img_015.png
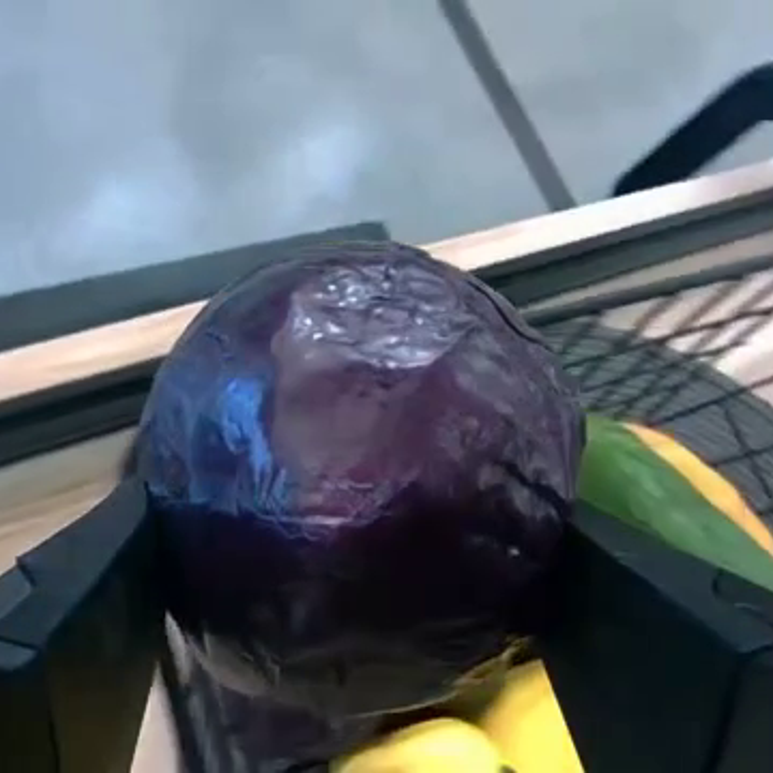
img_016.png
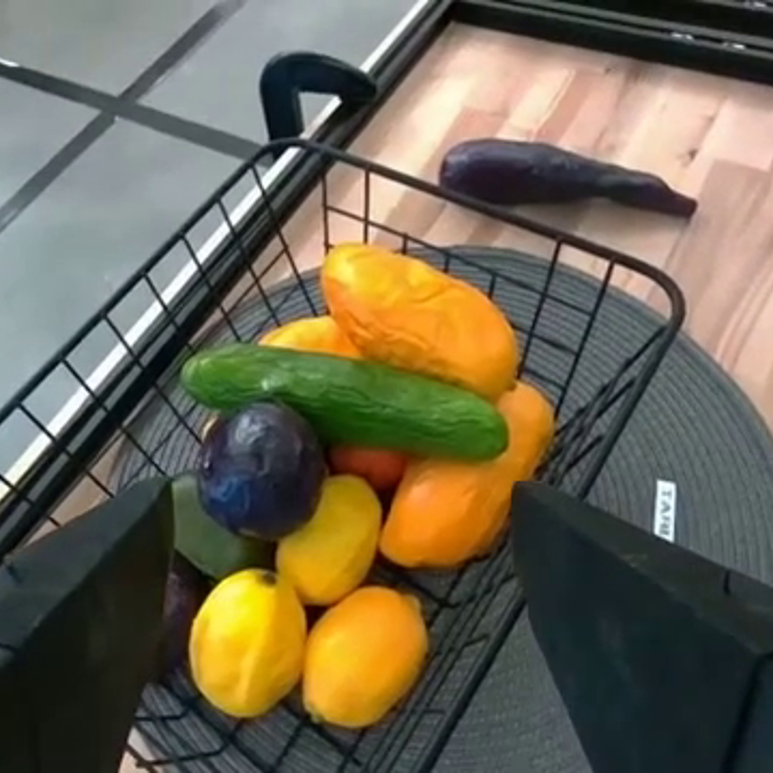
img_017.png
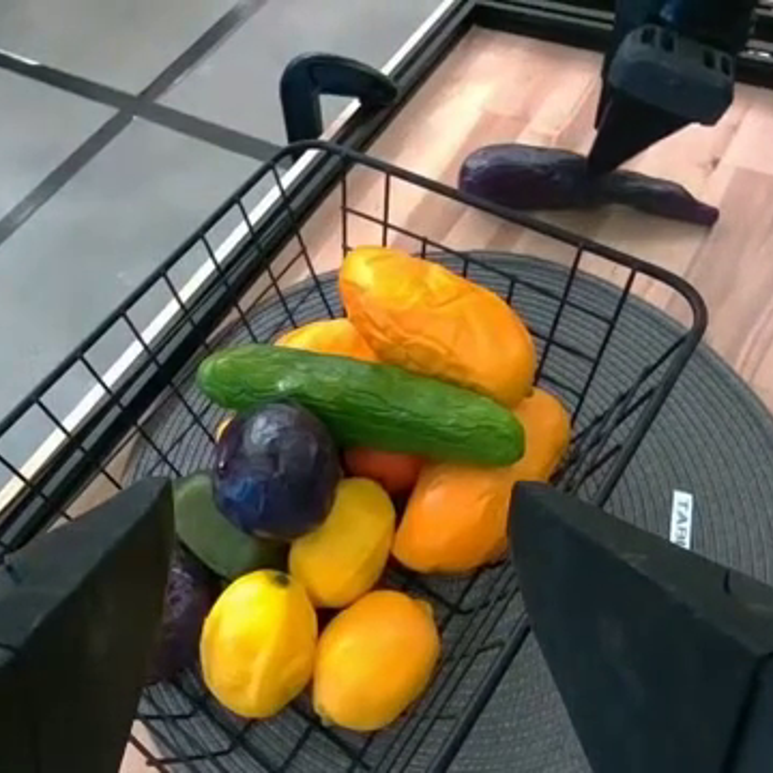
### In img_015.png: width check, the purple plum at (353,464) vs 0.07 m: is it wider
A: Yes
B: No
B: No

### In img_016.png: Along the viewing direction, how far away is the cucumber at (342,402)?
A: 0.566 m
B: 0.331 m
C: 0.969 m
B: 0.331 m

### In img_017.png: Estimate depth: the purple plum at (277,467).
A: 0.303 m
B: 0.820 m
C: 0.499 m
A: 0.303 m

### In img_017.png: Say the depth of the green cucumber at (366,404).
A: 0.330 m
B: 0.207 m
A: 0.330 m

